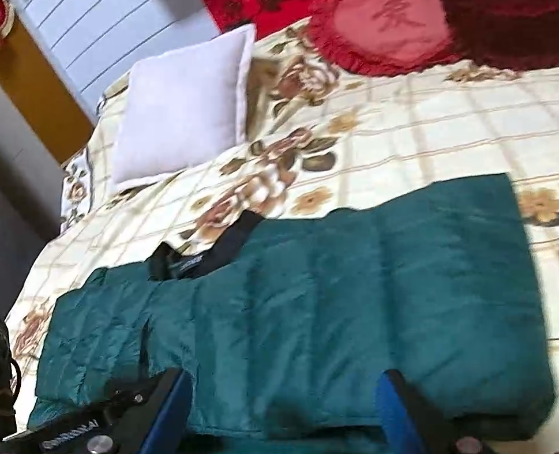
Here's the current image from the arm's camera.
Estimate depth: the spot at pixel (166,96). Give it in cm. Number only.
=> 80.7
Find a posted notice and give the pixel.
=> not visible
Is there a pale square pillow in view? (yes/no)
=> yes
